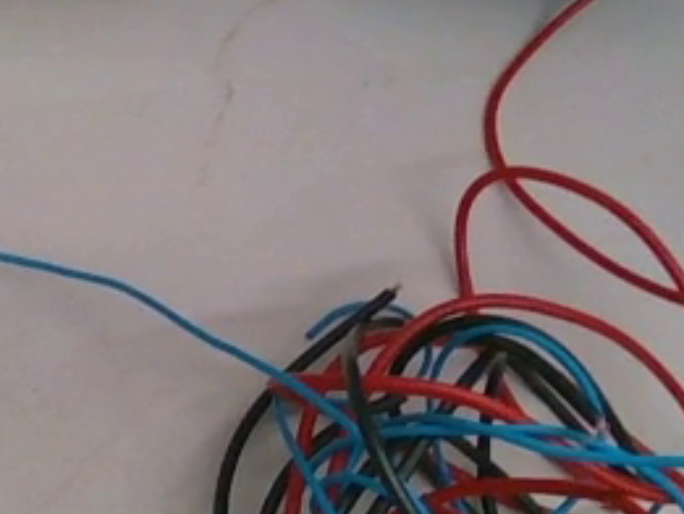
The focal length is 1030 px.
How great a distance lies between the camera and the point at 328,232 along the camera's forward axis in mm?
271

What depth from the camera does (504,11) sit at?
0.34 meters

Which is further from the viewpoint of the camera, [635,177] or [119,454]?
[635,177]

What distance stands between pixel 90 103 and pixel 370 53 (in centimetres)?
9.0

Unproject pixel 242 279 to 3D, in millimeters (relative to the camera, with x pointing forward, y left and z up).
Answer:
(253, 25, -6)

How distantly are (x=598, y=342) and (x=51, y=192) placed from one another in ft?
0.51

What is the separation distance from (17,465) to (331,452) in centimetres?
6.6

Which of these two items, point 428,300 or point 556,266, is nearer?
point 428,300

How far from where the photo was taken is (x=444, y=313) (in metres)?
0.24

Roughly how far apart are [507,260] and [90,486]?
13.5 cm

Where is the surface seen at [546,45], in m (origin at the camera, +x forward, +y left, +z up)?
(0.343, -0.064, 0.068)

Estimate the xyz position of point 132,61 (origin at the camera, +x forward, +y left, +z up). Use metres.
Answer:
(0.269, 0.056, 0.052)

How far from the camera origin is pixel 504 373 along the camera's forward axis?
0.26 metres

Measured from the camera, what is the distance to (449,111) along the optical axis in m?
0.31

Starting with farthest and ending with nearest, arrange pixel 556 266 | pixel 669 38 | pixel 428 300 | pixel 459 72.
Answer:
pixel 669 38, pixel 459 72, pixel 556 266, pixel 428 300

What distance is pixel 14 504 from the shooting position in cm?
20.4

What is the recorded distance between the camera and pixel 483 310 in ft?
0.92

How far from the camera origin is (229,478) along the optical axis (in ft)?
0.73

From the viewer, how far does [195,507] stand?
22.1 cm

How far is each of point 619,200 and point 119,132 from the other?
0.15 m

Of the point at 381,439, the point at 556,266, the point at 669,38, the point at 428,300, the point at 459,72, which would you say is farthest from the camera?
the point at 669,38
